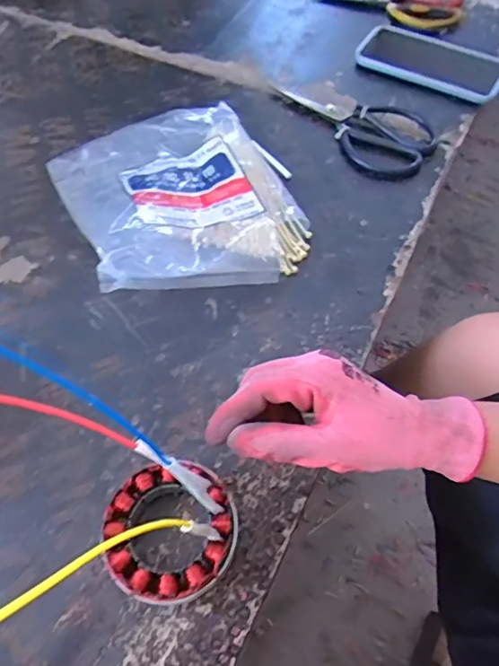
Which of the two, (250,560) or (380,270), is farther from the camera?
(380,270)

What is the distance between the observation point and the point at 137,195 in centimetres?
47.3

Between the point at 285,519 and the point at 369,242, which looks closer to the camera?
the point at 285,519

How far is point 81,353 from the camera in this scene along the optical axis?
441 millimetres

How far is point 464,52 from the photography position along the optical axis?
0.611 meters

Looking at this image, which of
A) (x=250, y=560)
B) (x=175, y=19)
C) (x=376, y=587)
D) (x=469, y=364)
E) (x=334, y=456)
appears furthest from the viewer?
(x=376, y=587)

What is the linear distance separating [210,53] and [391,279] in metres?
0.390

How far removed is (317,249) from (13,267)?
0.930ft

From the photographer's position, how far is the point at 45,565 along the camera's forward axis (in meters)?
0.359

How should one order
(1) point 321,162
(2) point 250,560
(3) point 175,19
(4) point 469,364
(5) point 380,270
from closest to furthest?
(2) point 250,560
(4) point 469,364
(5) point 380,270
(1) point 321,162
(3) point 175,19

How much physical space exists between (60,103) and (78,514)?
1.533ft

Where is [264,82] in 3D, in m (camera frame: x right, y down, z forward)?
(0.017, -0.287, 0.595)

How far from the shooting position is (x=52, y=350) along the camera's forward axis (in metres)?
0.442

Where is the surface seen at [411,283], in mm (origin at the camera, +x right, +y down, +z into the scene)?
(346, -106, 1113)

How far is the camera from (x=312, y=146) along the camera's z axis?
557 millimetres

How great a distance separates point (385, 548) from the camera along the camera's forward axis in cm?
86.3

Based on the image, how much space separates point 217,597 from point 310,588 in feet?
1.849

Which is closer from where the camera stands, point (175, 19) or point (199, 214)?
point (199, 214)

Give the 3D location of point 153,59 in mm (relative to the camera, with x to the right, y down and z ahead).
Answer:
(-117, -331, 631)

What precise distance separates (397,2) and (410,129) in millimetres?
238

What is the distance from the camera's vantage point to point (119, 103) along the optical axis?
0.594 m

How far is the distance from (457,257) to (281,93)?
2.268 ft

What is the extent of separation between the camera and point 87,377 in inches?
16.74
